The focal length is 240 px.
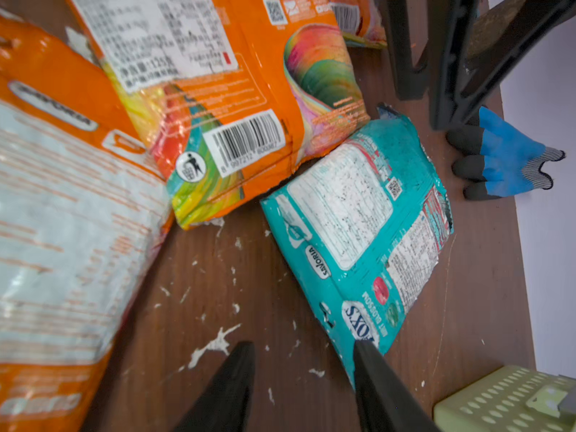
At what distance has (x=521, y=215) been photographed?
16.58 inches

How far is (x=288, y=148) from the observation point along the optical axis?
132mm

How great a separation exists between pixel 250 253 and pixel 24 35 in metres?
0.118

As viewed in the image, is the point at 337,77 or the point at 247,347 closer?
the point at 247,347

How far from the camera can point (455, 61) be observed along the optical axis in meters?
0.101

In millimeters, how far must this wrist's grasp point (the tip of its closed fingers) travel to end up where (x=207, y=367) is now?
51

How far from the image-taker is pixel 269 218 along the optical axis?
0.137 m

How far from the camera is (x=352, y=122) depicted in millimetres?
166

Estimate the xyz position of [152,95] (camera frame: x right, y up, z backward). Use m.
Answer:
(-0.054, 0.045, -0.098)

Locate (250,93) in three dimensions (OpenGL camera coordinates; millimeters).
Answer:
(-19, 57, -121)

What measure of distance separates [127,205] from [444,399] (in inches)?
11.48

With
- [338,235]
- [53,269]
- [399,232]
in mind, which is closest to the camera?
[53,269]

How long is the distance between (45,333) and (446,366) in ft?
1.021

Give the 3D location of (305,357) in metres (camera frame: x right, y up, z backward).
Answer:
(0.011, -0.083, -0.151)

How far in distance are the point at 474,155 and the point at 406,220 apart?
0.205 m

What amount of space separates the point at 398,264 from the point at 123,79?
17.8 cm

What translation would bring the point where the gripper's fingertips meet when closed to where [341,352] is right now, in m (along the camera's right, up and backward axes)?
(0.030, -0.026, -0.051)

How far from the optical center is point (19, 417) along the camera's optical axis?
0.072 m

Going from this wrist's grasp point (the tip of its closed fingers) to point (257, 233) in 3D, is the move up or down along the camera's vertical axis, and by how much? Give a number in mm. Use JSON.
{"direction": "up", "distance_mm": 41}

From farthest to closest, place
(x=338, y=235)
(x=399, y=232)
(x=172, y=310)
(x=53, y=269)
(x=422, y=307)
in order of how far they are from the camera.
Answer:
(x=422, y=307)
(x=399, y=232)
(x=338, y=235)
(x=172, y=310)
(x=53, y=269)

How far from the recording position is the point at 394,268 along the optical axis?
0.537 ft

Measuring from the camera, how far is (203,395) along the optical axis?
7.0 cm

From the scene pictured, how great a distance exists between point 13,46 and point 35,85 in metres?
0.013

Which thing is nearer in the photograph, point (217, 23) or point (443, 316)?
point (217, 23)

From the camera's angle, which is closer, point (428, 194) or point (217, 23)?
point (217, 23)

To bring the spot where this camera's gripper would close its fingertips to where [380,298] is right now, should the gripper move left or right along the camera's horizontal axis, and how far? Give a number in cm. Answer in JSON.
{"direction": "right", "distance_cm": 5.8}

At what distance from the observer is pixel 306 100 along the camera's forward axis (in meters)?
0.139
